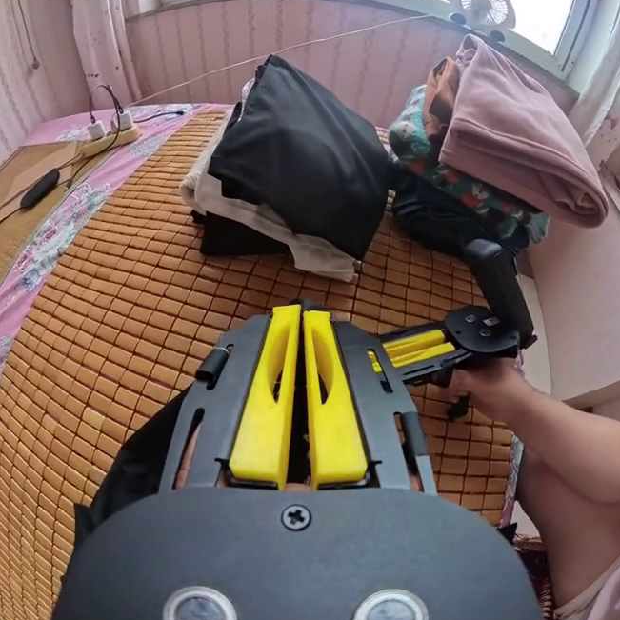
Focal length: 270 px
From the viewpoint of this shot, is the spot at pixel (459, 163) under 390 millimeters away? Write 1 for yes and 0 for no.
1

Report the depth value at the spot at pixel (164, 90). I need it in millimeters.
approximately 1003 millimeters

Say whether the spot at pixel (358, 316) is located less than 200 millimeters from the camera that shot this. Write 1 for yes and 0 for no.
0

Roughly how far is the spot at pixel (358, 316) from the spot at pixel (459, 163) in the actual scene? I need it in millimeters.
approximately 243 millimeters

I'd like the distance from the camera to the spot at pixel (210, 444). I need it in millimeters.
approximately 64 millimeters

